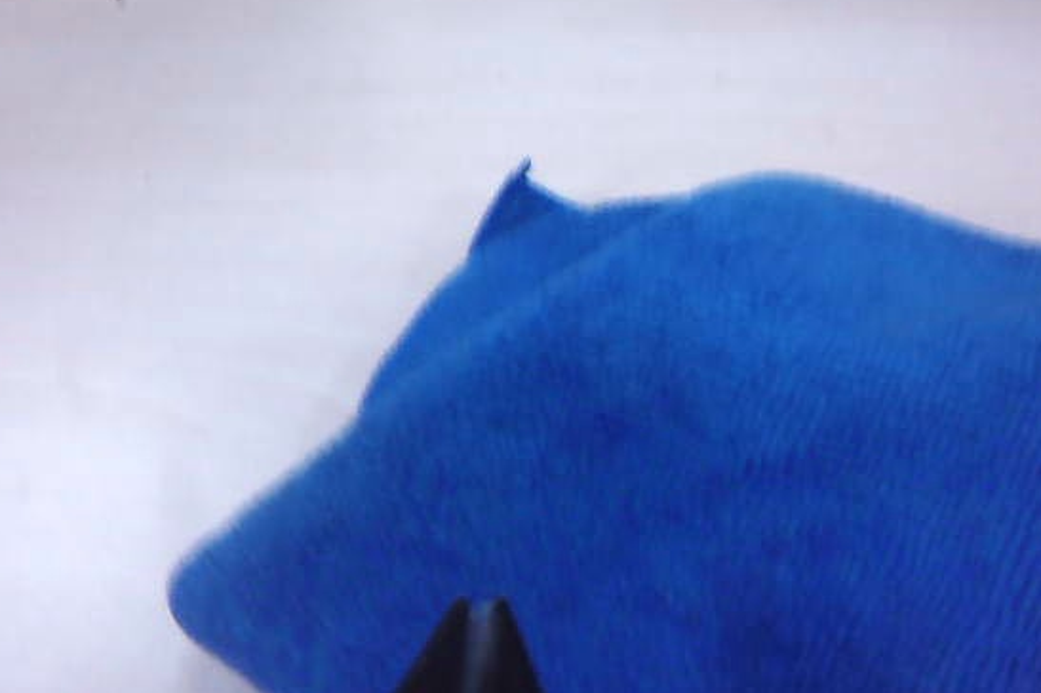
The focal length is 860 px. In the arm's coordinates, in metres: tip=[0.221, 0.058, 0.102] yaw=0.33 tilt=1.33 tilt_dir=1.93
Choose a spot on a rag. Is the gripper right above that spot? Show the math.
Rag: at (758, 429)
Where the gripper would land: below the picture
Gap right in the picture ≈ 0.036 m
Gap up in the picture ≈ 0.035 m
Picture right, in the arm's axes = (cos(yaw), sin(yaw)) = (cos(0.33), sin(0.33)) = (0.946, 0.324)
Picture up, in the arm's axes = (-sin(yaw), cos(yaw)) = (-0.324, 0.946)
Move = gap right · picture right + gap up · picture up = 0.036 · (0.946, 0.324) + 0.035 · (-0.324, 0.946) = (0.023, 0.045) m
New position = tip + move = (0.221, 0.058) + (0.023, 0.045) = (0.244, 0.103) m
Length of the move = √(0.023² + 0.045²) = 0.051 m
Lined up (within 0.02 m)? 0.051 ≥ 0.02, so no
